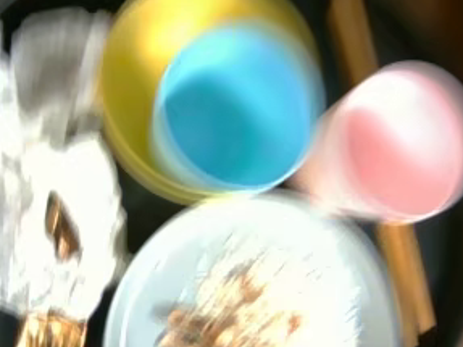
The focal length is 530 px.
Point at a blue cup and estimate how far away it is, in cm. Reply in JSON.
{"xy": [239, 97], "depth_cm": 29.2}
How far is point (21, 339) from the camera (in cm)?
29.4
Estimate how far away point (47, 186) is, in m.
0.264
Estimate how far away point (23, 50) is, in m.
0.285
